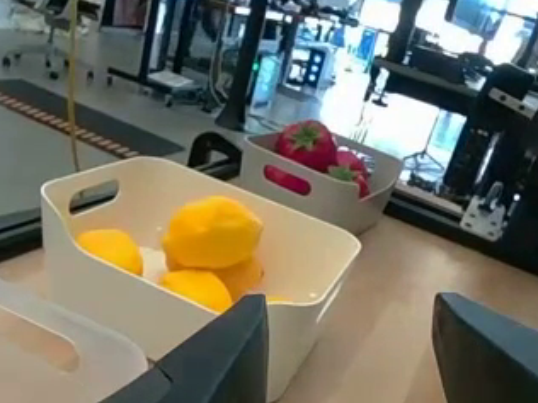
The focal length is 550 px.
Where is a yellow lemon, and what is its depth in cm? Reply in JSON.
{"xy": [109, 244], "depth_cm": 37.1}
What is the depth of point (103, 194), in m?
0.43
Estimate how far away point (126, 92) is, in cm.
427.5
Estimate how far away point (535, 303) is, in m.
0.60
